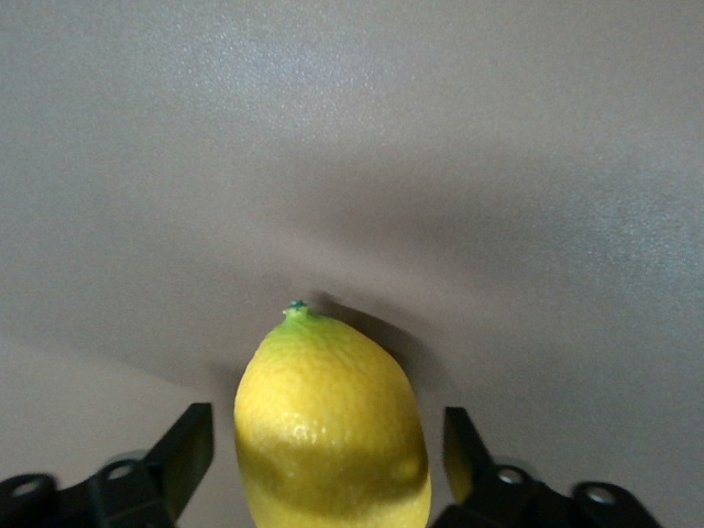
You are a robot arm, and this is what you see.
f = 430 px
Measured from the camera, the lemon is 11.2 cm away.
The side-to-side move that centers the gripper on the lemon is 0.4 cm right.
